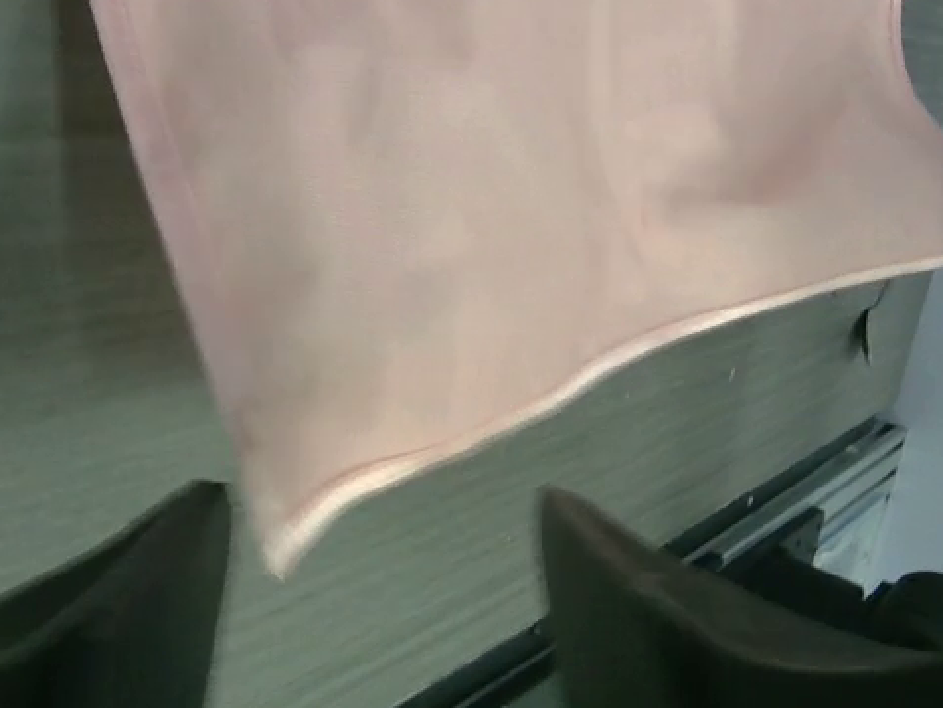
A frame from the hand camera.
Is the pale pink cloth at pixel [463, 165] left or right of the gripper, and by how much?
2.4cm to the right
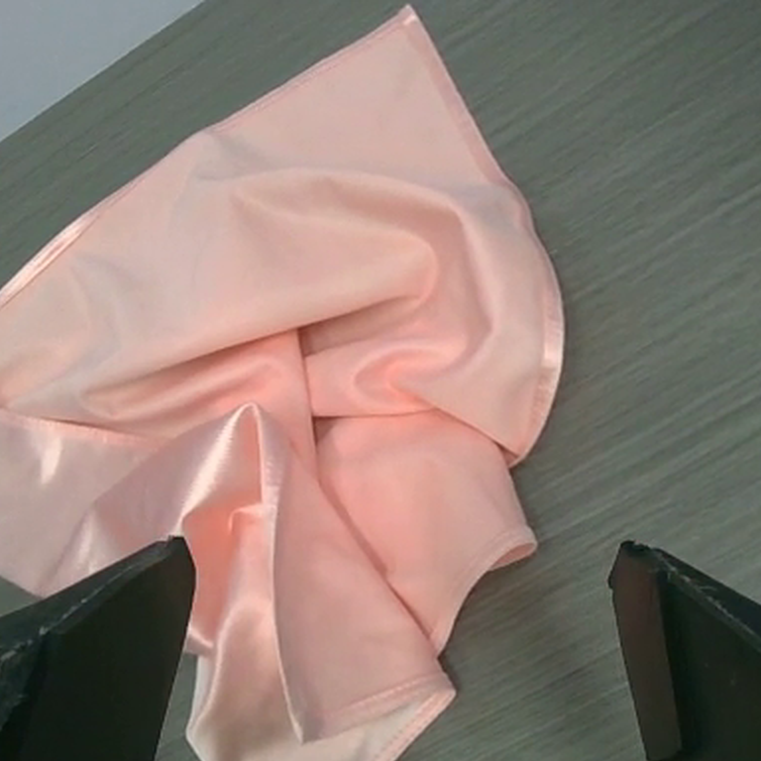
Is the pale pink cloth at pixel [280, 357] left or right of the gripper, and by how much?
6.1cm to the left
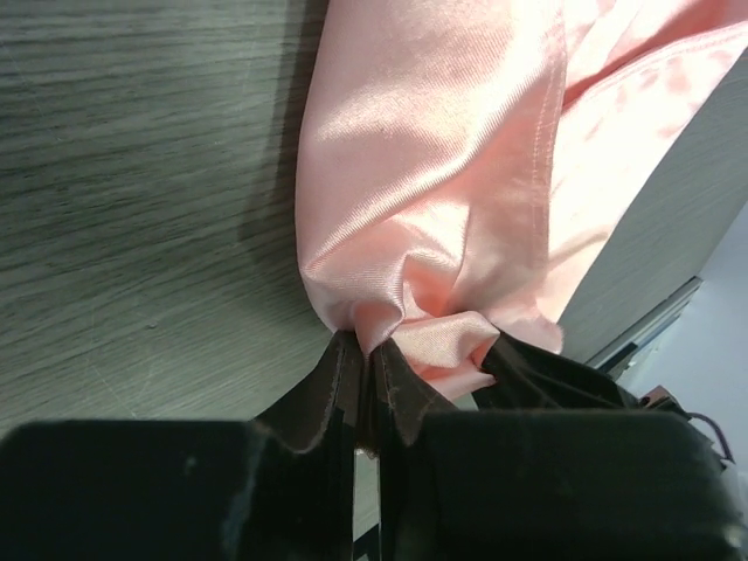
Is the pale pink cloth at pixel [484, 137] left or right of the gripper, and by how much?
4.0cm to the right
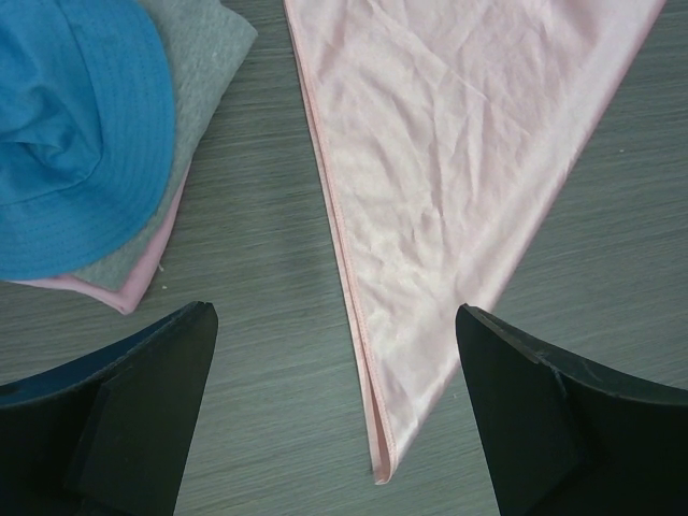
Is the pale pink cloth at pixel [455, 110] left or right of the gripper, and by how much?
10.4cm to the right
